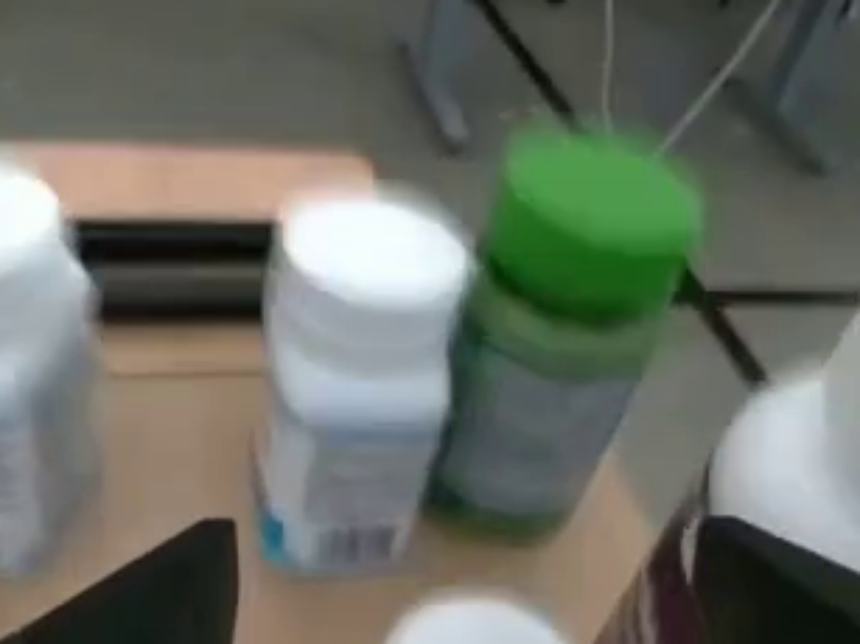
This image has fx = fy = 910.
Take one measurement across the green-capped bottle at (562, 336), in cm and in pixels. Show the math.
True size: about 9.7 cm
Opposite edges: (505, 536), (620, 137)
Size in pixels = sqrt((620 - 505)^2 + (536 - 137)^2) = 415 px
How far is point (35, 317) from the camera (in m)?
0.163
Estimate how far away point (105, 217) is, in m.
0.532
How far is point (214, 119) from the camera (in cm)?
230.6
